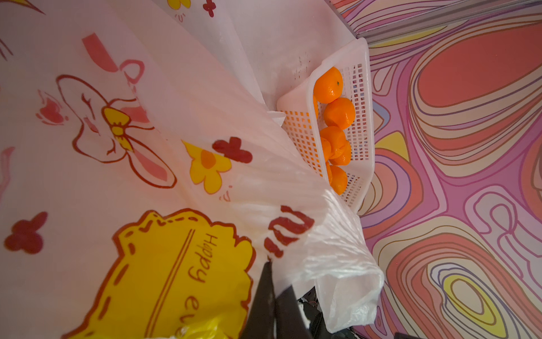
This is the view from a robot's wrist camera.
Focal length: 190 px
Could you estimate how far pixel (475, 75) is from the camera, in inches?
19.2 inches
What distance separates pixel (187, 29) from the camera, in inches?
9.1 inches
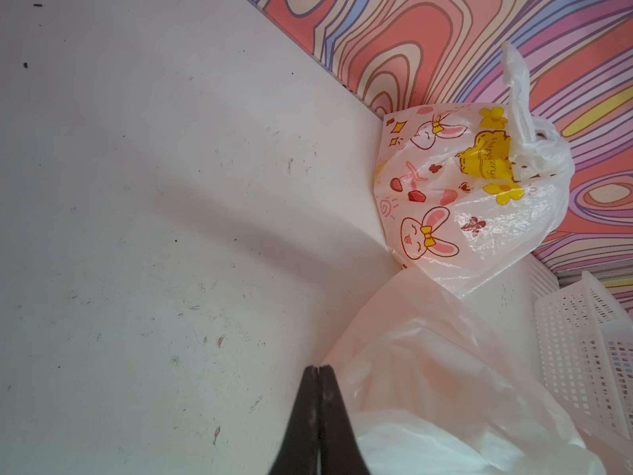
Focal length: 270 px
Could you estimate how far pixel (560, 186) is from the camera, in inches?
11.7 inches
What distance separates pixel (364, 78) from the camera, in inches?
18.4 inches
